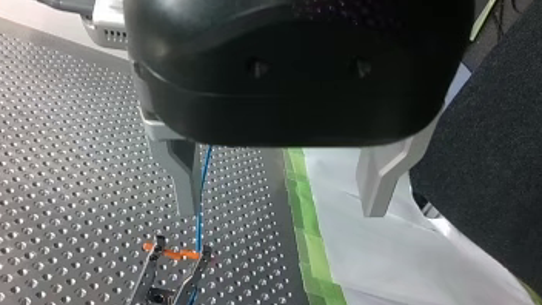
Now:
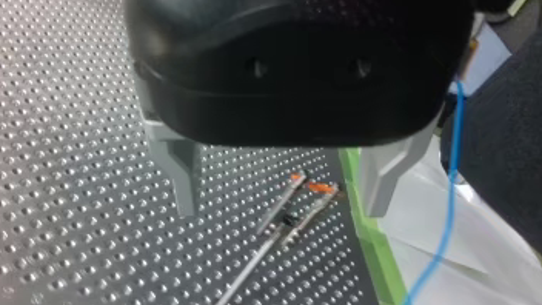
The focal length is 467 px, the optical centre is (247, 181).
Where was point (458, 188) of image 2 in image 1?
[432, 222]
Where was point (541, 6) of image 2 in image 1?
[498, 27]
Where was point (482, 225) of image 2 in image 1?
[461, 261]
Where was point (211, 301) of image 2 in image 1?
out of view
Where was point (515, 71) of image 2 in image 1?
[473, 94]
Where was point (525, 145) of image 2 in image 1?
[495, 170]
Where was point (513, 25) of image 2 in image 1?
[473, 49]
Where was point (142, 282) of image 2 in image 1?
out of view
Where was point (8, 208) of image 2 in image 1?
out of view
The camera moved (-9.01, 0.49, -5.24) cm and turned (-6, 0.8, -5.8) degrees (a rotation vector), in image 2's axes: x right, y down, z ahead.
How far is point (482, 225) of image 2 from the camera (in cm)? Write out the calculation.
Same point in image 1: (461, 261)
Lens distortion: small
Corrected for the turn = (461, 261) rotated by (6, -0.8, 5.8) degrees = (444, 231)
Parallax in x = 444 − 482 = -38 px
Pixels from centre = 444 − 247 = 197 px
Depth = (focal length × move right − pixels from centre × move ahead) ÷ parallax = (467 × (-9.01) − 197 × (-5.24)) ÷ (-38) = (-4207.67 − (-1032.28)) ÷ (-38) = -3175.39 ÷ (-38) = 83.6 cm
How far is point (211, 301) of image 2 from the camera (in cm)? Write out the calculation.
Same point in image 1: out of view, so can't triangulate
Depth ≈ 40.9 cm
